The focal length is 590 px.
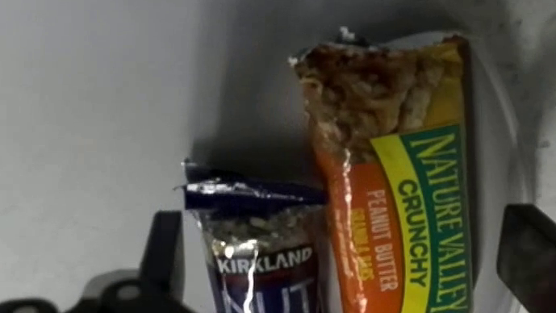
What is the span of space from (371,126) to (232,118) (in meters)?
0.04

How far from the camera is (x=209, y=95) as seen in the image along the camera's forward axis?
181mm

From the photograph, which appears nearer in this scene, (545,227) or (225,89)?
(545,227)

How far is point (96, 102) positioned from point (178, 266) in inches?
2.72

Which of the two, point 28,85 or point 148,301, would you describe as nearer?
point 148,301

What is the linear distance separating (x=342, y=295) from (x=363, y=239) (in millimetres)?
25

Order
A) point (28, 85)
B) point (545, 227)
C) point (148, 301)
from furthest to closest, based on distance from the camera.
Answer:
point (28, 85) → point (545, 227) → point (148, 301)

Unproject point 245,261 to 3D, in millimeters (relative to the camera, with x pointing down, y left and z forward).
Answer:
(33, 10, 184)

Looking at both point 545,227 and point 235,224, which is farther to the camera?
point 235,224

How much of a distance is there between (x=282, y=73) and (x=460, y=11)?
0.06 meters

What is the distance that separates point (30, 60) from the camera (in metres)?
0.17

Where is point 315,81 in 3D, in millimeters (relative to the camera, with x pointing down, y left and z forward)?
(-21, -10, 166)

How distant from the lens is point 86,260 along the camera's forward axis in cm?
19.8

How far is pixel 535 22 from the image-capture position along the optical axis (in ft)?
0.61

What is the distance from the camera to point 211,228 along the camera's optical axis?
18.7 centimetres

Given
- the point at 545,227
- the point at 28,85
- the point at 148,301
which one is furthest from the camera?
the point at 28,85

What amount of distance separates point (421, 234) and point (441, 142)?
29 millimetres

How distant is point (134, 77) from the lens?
177 mm

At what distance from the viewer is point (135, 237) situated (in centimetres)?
19.6

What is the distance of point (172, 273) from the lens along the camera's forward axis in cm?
12.5

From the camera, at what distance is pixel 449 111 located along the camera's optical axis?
16.5 cm

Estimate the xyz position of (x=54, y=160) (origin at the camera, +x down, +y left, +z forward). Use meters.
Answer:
(0.001, 0.072, 0.184)

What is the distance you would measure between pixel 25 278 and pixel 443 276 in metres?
0.14
